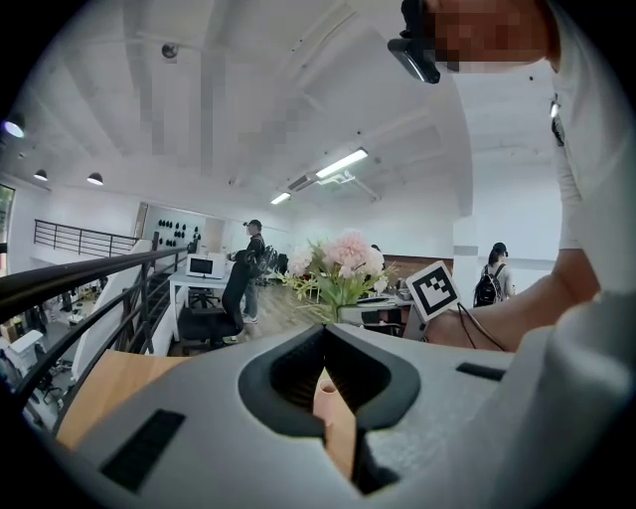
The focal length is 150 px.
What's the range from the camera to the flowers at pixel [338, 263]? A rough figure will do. 9 inches.
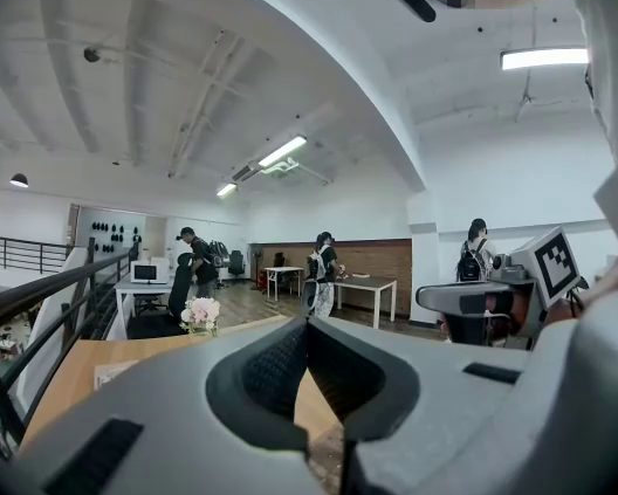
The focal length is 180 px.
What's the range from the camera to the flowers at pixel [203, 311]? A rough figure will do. 21 inches.
